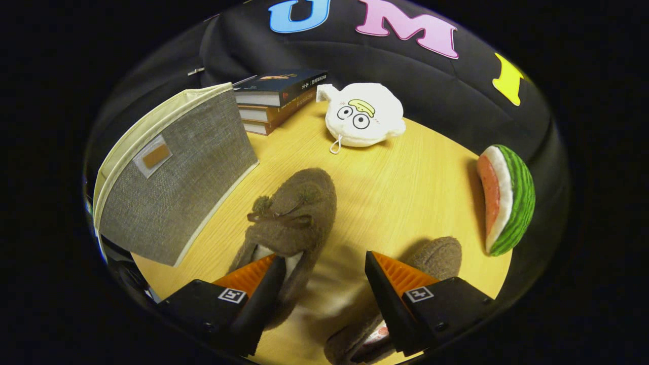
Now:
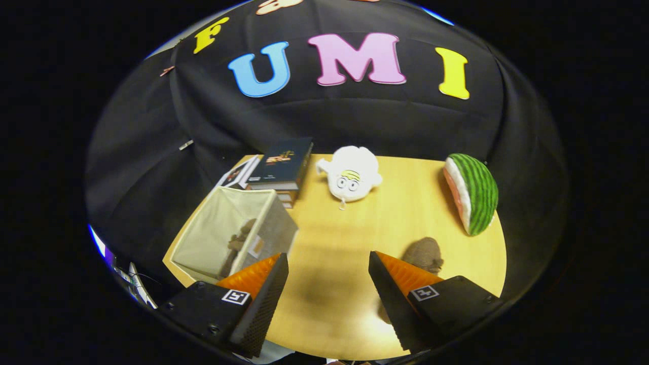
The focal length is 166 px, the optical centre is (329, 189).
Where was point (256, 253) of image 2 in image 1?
[148, 167]
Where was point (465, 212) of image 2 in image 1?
[499, 220]
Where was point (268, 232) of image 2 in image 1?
[188, 139]
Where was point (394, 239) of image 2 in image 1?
[397, 223]
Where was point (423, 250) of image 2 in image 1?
[443, 259]
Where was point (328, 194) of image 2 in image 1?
[321, 130]
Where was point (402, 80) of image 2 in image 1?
[455, 56]
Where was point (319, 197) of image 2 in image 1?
[309, 131]
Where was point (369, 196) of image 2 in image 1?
[378, 149]
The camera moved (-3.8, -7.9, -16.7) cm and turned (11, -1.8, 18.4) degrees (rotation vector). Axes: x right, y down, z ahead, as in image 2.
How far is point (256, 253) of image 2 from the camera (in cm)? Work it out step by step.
Same point in image 1: (148, 167)
Lens distortion: too large to triangulate
Estimated depth ≈ 24.6 cm
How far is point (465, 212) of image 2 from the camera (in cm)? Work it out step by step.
Same point in image 1: (499, 220)
Lens distortion: too large to triangulate
Estimated depth ≈ 32.1 cm
